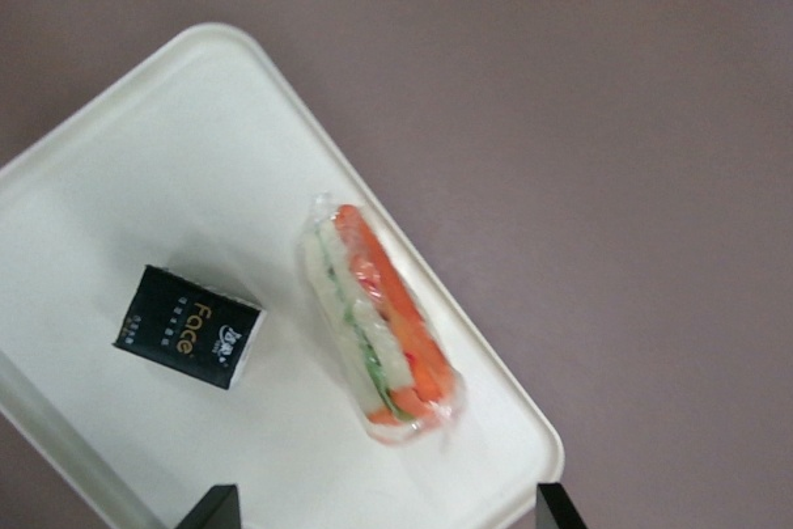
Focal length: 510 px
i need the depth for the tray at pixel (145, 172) 0.318 m
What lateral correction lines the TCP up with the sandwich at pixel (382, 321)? left by 0.012 m
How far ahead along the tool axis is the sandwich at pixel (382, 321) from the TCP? 0.108 m
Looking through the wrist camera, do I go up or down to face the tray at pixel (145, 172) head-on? up
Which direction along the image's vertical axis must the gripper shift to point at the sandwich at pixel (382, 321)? up
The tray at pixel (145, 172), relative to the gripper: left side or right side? left
